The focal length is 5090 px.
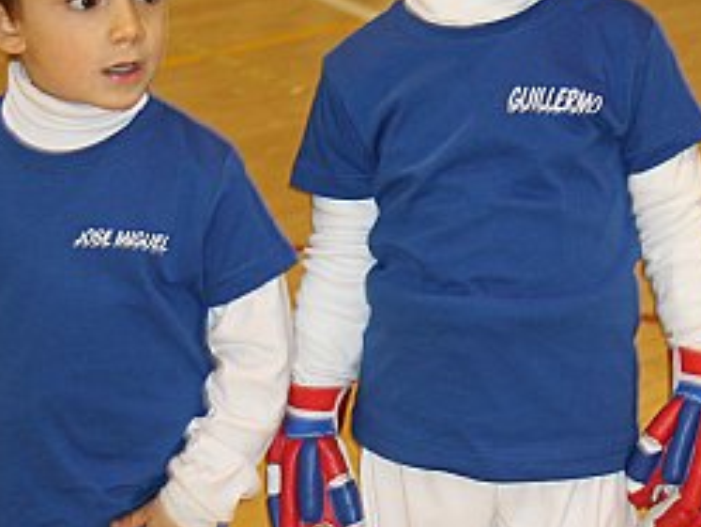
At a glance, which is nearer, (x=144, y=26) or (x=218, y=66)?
(x=144, y=26)

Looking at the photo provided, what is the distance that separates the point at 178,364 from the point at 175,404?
0.04 m

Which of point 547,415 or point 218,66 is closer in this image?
point 547,415

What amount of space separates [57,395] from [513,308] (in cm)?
47

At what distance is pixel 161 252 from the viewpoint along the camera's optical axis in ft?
16.5

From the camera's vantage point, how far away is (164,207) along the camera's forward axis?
16.5 ft

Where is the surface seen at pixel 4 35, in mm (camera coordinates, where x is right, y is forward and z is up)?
(-349, 5142, 230)

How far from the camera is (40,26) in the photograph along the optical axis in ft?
16.5

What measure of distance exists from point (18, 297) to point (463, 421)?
18.9 inches

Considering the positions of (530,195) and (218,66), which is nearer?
(530,195)

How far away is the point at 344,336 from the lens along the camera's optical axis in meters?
5.30

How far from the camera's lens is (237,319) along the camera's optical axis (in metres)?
5.06

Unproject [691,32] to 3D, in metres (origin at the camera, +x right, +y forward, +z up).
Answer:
(1.02, 15.32, 0.69)

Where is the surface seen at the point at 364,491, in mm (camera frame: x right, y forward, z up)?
(15, 5367, -240)

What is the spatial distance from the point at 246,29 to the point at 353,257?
10196mm

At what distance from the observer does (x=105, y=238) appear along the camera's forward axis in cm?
502

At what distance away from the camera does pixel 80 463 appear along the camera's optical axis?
5.13m

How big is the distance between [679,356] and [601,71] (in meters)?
0.32

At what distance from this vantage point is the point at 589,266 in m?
5.17

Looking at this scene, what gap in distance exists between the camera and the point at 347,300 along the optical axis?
5.30 m

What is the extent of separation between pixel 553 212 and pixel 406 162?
6.2 inches
